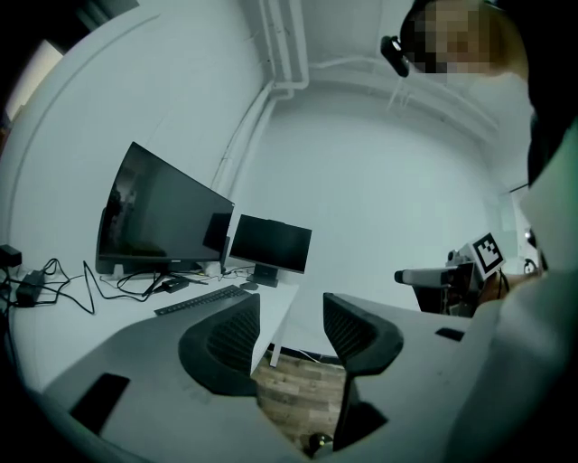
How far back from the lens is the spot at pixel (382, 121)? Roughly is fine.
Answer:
~131 centimetres.
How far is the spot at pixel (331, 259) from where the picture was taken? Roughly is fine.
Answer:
~112 centimetres.
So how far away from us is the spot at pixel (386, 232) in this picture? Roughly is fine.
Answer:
~109 centimetres.
